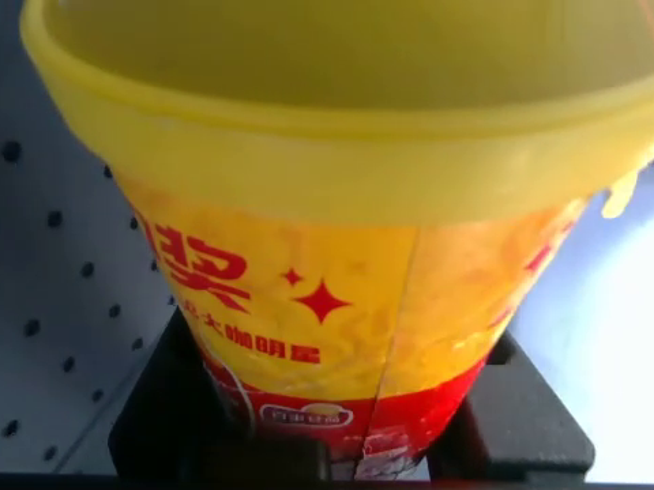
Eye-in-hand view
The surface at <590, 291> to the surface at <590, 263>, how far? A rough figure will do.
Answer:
My estimate is 1 inch.
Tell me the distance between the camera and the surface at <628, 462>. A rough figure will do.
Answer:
It's roughly 8 inches from the lens.
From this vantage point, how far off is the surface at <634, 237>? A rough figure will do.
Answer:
Close to 12 inches.
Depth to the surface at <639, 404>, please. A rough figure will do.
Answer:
About 9 inches.
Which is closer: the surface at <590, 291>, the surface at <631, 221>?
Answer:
The surface at <590, 291>, I think.
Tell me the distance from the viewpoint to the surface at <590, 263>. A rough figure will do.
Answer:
Maybe 11 inches.
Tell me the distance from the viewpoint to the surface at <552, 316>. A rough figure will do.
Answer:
Estimated at 10 inches.
